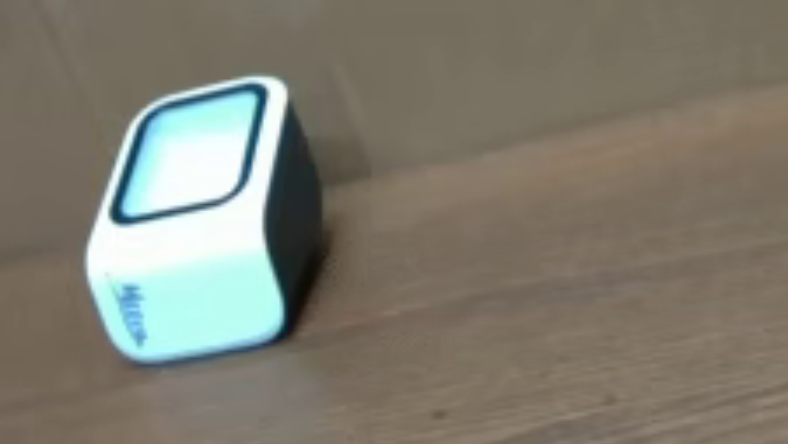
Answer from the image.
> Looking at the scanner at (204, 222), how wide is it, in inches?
About 4.5 in.
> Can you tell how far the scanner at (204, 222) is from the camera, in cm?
About 51.7 cm.
